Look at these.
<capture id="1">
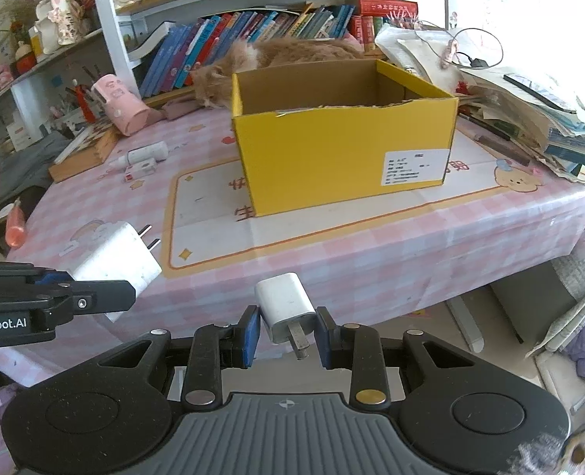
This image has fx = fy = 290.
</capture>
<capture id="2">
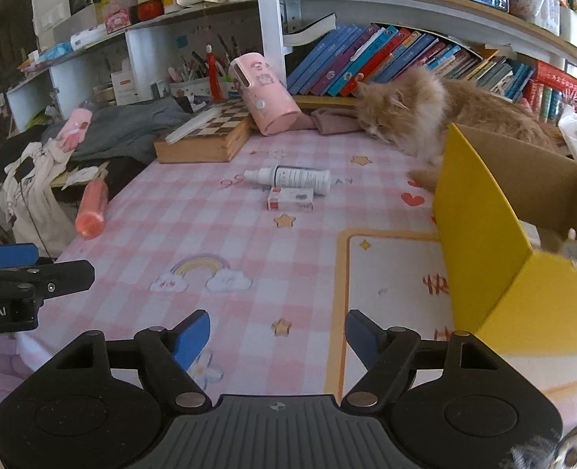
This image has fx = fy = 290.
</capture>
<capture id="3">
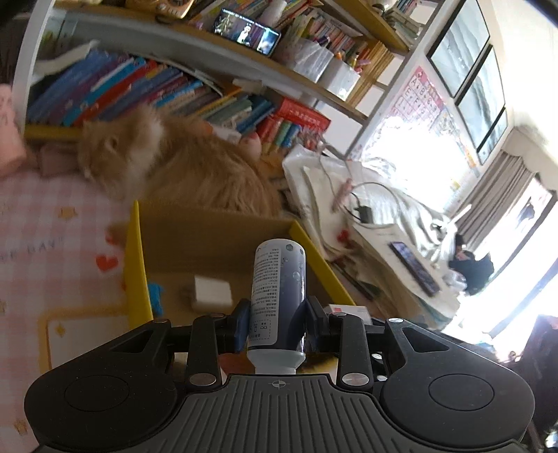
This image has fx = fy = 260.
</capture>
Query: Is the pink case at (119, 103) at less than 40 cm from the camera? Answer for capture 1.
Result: Nope
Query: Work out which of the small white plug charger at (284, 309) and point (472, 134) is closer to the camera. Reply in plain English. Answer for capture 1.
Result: Between point (472, 134) and the small white plug charger at (284, 309), the nearer to the camera turns out to be the small white plug charger at (284, 309).
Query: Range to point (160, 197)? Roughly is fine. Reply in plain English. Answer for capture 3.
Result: The distance between the lens and point (160, 197) is 38 cm.
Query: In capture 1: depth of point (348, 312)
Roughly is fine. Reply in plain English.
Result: The estimated depth of point (348, 312) from the camera is 34 cm.
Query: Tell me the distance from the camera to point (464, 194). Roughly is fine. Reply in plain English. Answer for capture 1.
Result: Point (464, 194) is at a depth of 32 cm.
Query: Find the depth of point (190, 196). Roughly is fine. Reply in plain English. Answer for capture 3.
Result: The estimated depth of point (190, 196) from the camera is 37 cm.
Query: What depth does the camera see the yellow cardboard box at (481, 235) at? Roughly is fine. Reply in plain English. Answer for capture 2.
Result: The photo places the yellow cardboard box at (481, 235) at a depth of 19 cm.
